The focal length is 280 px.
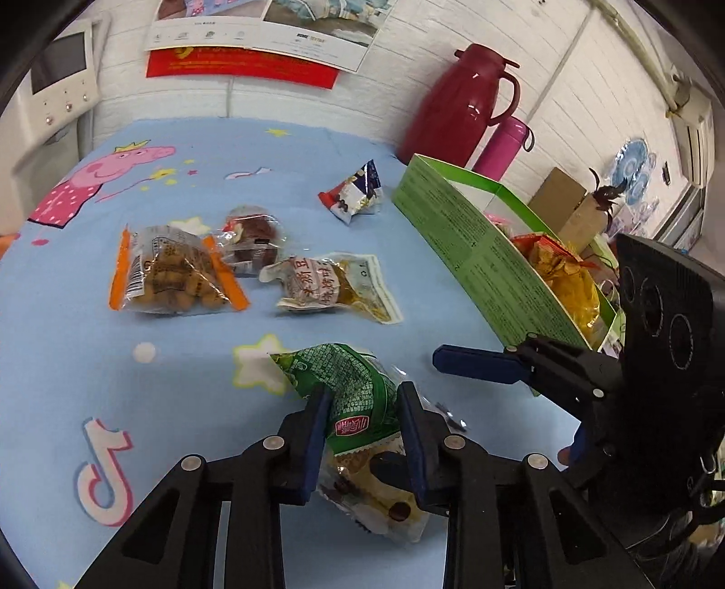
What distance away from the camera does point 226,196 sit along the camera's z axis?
0.736 ft

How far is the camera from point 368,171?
0.24 meters

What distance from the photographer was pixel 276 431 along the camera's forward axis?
12.8 centimetres

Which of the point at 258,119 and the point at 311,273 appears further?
the point at 258,119

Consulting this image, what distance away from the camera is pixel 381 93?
1.362 feet

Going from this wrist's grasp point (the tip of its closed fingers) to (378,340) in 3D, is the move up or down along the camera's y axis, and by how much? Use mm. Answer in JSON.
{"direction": "up", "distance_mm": 20}

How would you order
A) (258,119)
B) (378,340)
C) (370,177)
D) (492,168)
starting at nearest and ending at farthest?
(378,340) → (370,177) → (258,119) → (492,168)

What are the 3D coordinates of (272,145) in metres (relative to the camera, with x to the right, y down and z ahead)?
(-0.134, -0.252, 0.333)

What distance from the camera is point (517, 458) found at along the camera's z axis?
165mm

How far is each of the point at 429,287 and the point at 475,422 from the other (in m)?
0.12

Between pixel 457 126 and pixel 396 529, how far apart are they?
55.3 cm

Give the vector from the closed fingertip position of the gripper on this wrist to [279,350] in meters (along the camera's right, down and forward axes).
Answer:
(-0.049, -0.016, 0.025)

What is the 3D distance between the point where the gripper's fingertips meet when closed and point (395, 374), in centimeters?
4.7

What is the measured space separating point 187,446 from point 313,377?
2.90 inches

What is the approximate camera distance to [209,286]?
14.2 centimetres

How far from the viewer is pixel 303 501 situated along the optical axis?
66 mm

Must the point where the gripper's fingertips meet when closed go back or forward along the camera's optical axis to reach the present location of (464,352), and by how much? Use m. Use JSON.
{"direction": "forward", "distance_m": 0.026}

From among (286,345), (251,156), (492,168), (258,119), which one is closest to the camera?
(286,345)

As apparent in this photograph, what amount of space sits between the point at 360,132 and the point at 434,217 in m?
0.35

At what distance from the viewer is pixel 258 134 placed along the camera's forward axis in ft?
1.15

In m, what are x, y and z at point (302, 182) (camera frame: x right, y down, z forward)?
(-0.069, -0.154, 0.285)

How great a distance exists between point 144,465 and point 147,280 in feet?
0.30

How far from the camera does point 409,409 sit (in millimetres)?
98

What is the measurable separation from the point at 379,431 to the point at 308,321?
0.09m

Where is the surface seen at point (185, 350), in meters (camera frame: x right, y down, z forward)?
(-0.100, 0.018, 0.132)

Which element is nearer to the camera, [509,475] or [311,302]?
[509,475]

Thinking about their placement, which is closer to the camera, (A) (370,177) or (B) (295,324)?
(B) (295,324)
